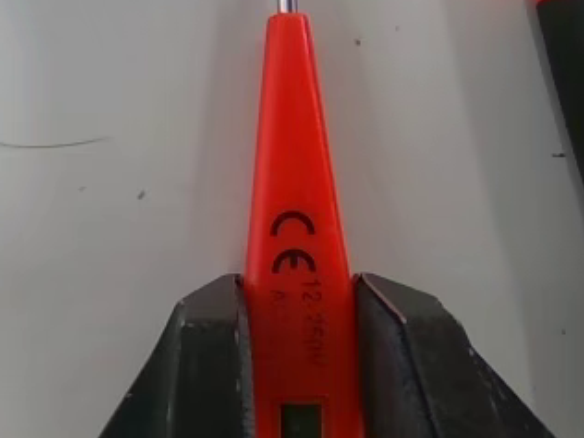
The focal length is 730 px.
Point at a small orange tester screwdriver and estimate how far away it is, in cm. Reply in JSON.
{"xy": [300, 296], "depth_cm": 9.5}
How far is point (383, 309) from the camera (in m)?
0.087
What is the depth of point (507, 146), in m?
0.099
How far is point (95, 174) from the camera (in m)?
0.100
